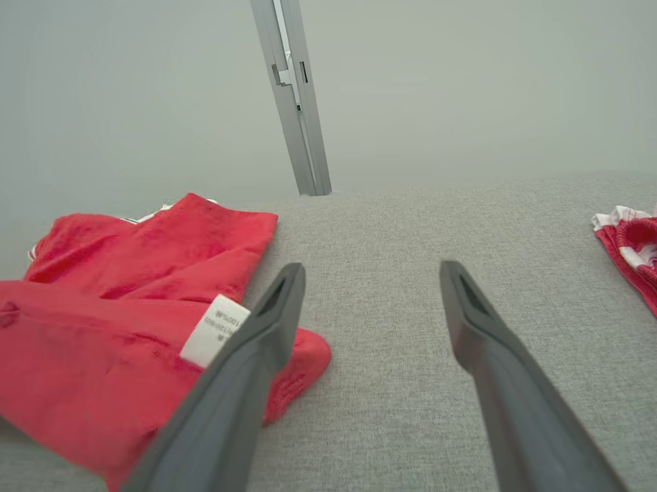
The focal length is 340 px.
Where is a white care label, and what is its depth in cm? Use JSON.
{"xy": [224, 316], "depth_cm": 15.7}
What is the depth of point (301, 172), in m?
0.738
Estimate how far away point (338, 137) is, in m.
0.691
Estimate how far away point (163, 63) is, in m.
0.625
